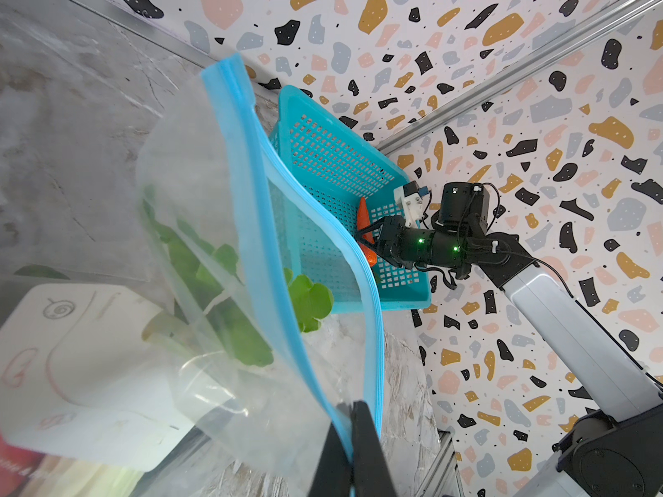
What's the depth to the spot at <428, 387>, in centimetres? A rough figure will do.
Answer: roughly 73 centimetres
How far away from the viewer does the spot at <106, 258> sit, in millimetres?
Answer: roughly 263 millimetres
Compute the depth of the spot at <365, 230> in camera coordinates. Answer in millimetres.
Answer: roughly 523 millimetres
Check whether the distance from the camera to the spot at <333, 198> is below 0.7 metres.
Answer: yes
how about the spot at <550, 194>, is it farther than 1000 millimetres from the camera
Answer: no
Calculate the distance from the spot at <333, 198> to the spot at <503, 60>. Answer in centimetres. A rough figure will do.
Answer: roughly 44 centimetres
